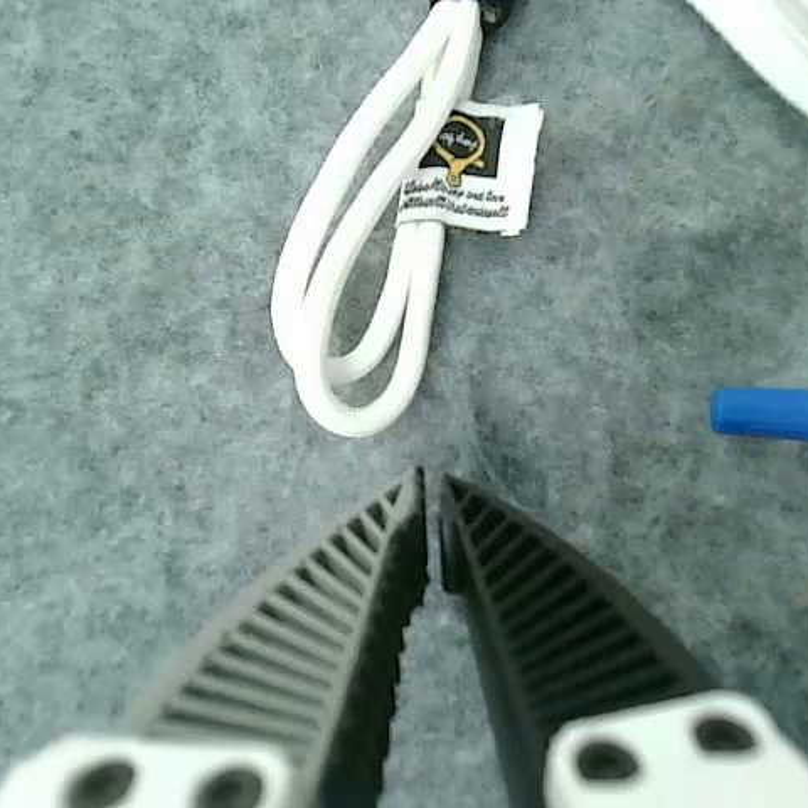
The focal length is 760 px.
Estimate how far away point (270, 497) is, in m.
0.15
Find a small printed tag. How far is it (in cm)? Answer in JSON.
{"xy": [472, 180], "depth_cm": 15.9}
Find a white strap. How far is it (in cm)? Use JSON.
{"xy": [443, 51], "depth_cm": 16.0}
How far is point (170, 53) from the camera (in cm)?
17.1
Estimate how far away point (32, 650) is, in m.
0.15
